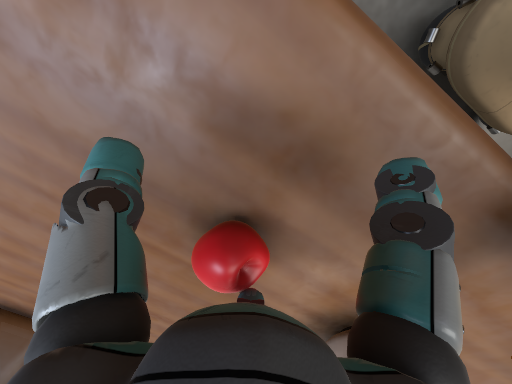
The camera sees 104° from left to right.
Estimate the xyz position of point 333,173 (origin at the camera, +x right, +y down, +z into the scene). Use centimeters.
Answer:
(6.0, -1.4, 15.6)

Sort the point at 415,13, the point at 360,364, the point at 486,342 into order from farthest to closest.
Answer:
the point at 415,13, the point at 486,342, the point at 360,364

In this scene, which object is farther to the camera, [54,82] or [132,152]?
[54,82]

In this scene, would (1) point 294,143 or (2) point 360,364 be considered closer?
(2) point 360,364

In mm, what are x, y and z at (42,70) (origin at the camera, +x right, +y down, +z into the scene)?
(-147, -83, 137)

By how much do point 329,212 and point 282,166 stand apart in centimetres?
6.2

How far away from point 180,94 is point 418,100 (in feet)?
0.500

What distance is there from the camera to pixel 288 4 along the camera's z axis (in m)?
0.105

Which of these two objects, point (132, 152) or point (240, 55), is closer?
point (132, 152)

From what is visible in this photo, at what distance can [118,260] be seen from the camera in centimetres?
5.7

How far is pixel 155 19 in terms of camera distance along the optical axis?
0.115 m

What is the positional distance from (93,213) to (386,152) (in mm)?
168

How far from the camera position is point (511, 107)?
0.552 m

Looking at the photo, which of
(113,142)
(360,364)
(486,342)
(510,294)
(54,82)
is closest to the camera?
(360,364)

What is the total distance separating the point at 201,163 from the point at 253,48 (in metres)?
0.088

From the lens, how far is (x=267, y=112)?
0.447 feet

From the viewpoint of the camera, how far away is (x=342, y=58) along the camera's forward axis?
0.378ft

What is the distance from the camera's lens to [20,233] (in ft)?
0.808

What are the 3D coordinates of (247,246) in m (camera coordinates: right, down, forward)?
(-0.007, 0.043, 0.157)

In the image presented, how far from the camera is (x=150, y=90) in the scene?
13.7 centimetres

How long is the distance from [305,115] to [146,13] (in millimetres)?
110

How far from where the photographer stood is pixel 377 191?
8.8 cm

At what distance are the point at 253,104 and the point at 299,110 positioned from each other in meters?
0.031
